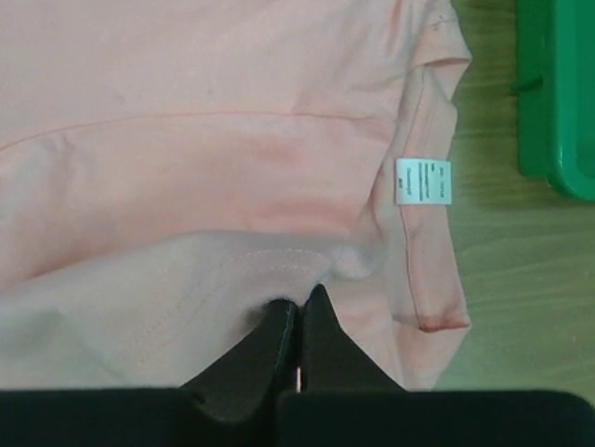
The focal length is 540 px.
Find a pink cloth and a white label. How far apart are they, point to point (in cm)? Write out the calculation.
Pink cloth: pixel (108, 110), depth ≈ 27.5 cm
White label: pixel (422, 178), depth ≈ 30.0 cm
Offset in the image plane ≈ 16.9 cm
Depth offset = 30.0 - 27.5 = 2.5 cm
Total distance = √(offset in the image plane² + depth offset²) = √(16.9² + 2.5²) = 17.1 cm
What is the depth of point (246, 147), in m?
0.287
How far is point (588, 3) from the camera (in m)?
0.318
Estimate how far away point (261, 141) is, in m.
0.289
